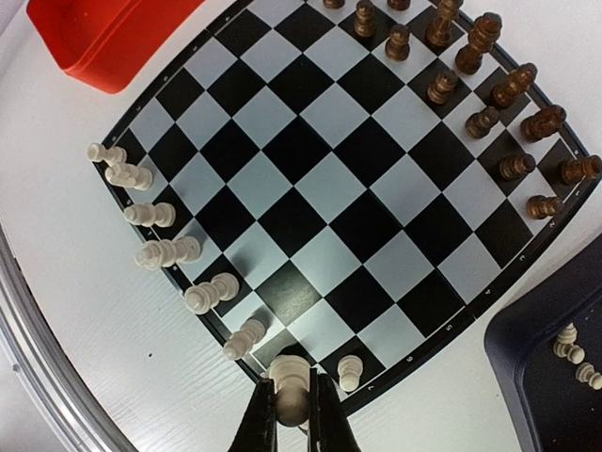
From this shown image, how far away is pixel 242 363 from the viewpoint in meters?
0.206

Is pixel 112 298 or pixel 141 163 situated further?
pixel 112 298

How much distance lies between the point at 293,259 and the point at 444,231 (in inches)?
3.68

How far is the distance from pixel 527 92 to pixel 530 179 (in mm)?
59

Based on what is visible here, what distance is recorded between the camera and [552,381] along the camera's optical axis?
174 millimetres

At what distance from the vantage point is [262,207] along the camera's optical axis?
7.91 inches

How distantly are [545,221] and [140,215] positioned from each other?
25.4 cm

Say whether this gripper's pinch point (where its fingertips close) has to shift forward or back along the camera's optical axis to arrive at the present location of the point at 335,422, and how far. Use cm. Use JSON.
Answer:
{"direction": "back", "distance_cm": 2.7}

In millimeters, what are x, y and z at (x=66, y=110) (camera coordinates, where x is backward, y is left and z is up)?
(-258, 232, 118)

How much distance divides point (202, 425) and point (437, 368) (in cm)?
19.4

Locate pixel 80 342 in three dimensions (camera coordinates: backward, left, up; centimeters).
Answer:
(-25.9, 21.2, -11.5)

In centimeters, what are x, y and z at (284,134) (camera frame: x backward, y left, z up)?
(-19.7, 0.6, 5.8)

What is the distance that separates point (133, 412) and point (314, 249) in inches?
9.45

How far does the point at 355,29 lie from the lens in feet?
0.604

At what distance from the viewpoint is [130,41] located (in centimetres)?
20.6

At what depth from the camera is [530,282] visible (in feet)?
0.592

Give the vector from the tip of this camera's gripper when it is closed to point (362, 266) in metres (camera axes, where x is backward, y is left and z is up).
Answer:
(-0.096, -0.042, 0.029)

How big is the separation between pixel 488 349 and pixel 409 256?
0.089 m

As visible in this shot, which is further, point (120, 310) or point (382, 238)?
point (120, 310)

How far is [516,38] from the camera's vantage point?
176 millimetres

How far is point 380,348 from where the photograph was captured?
18.8cm

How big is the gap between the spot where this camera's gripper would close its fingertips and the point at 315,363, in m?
0.110

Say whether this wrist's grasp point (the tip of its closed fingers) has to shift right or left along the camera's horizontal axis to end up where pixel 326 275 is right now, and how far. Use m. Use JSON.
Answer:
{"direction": "right", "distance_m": 0.020}

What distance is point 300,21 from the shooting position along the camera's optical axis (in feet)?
0.636

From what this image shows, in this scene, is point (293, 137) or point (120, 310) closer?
point (293, 137)

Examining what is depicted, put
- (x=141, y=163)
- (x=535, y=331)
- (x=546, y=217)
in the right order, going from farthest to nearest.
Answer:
1. (x=141, y=163)
2. (x=546, y=217)
3. (x=535, y=331)

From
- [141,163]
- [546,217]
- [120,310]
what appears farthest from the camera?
[120,310]
